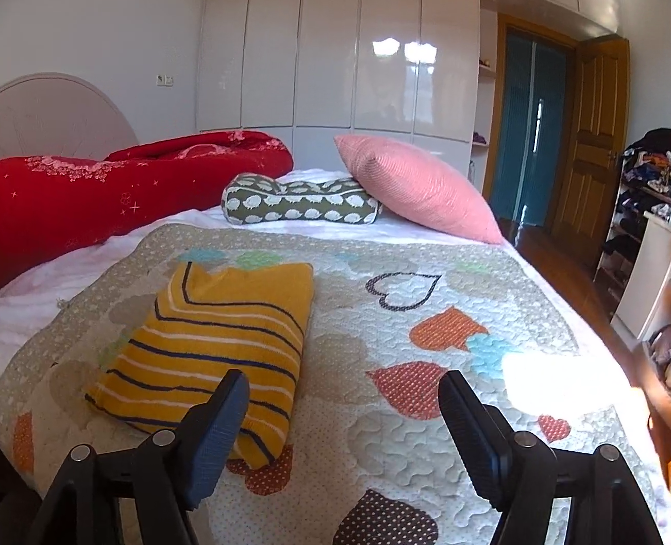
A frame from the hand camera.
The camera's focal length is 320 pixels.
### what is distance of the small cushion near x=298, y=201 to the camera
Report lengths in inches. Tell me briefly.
Maybe 30.7 in.

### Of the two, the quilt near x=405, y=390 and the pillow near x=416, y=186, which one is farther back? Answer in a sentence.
I think the pillow.

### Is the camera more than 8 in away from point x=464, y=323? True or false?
True

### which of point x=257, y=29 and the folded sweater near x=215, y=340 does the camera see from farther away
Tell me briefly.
Probably point x=257, y=29.

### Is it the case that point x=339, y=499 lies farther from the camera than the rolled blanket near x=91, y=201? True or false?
False

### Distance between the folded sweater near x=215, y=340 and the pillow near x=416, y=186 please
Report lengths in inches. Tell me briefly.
Around 20.5 in.

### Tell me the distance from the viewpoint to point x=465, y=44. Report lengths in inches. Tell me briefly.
Roughly 64.4 in from the viewpoint.

